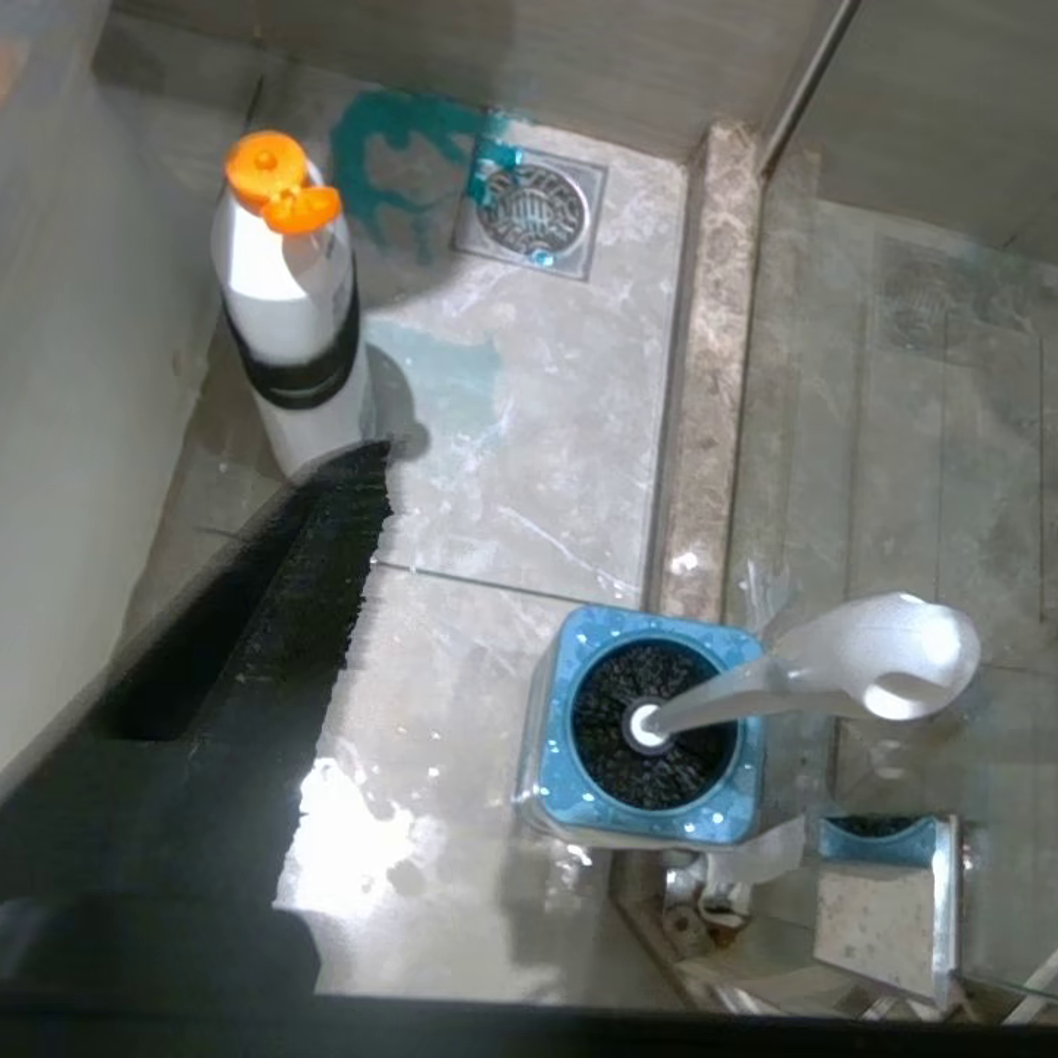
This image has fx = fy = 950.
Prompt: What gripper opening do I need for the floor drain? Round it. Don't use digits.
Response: nine centimetres

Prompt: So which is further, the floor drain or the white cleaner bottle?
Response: the floor drain

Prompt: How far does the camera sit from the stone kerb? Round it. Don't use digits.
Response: sixty-five centimetres

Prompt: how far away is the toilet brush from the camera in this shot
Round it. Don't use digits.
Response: nineteen centimetres

